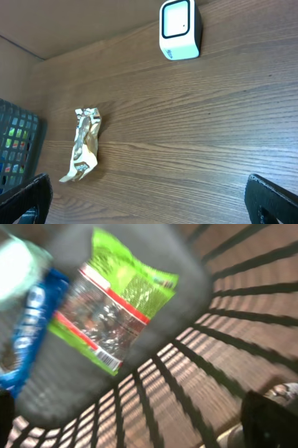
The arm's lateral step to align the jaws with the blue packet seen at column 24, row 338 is 0.14 m left.
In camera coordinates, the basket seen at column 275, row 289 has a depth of 0.21 m.
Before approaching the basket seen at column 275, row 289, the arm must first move 0.14 m right and 0.01 m up.
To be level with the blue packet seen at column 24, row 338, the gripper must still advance 0.19 m.
